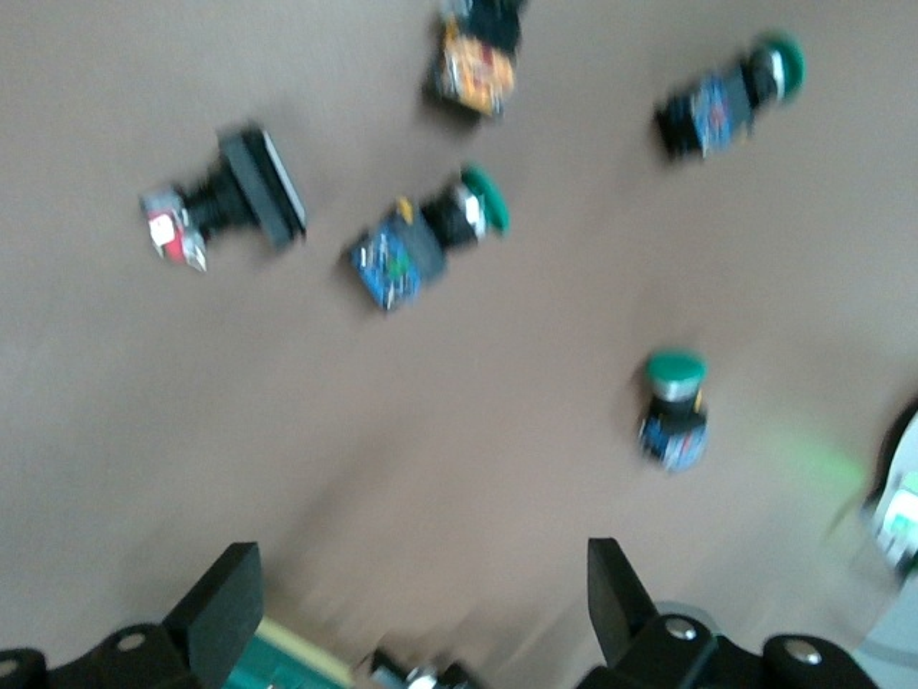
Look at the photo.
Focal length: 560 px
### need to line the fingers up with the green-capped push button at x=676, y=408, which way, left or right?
Going by the photo, right.

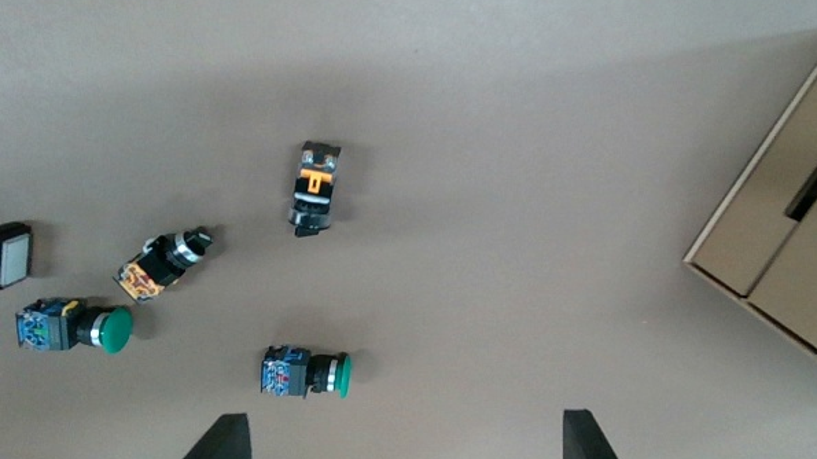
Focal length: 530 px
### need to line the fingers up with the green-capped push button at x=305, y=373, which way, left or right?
Going by the photo, left.

